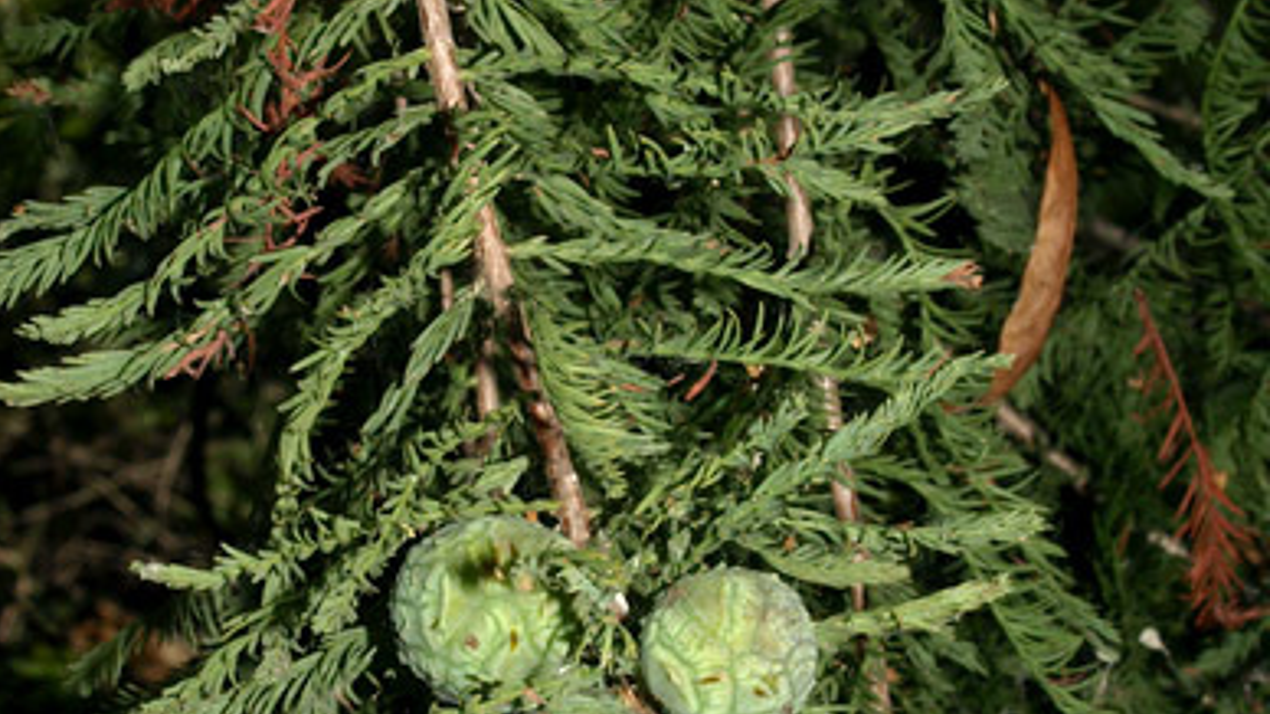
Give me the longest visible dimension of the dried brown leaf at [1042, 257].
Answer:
2.2 inches.
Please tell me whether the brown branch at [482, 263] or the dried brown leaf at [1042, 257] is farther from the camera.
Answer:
The dried brown leaf.
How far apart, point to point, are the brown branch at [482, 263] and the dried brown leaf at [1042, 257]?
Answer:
5.6 inches.
